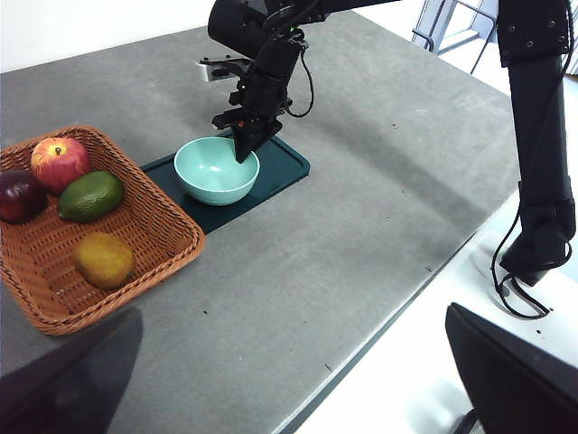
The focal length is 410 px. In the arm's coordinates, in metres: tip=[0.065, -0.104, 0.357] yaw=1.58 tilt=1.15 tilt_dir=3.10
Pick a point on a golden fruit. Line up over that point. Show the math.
Golden fruit: at (104, 258)
Spot straight below the gripper: below the image
Error right in the image ~ -0.188 m
Error up in the image ~ 0.231 m
Image right, in the arm's axes = (cos(yaw), sin(yaw)) = (cos(1.58), sin(1.58)) = (-0.009, 1.000)
Image up, in the arm's axes = (-sin(yaw), cos(yaw)) = (-1.000, -0.009)
Move = error right * image right + error up * image up = -0.188 * (-0.009, 1.000) + 0.231 * (-1.000, -0.009) = (-0.229, -0.190) m
New position = tip + move = (0.065, -0.104) + (-0.229, -0.190) = (-0.164, -0.294) m
Length of the move = sqrt((-0.229)**2 + (-0.190)**2) = 0.298 m
Lined up before the move (within 0.02 m)? 0.298 >= 0.02, so no
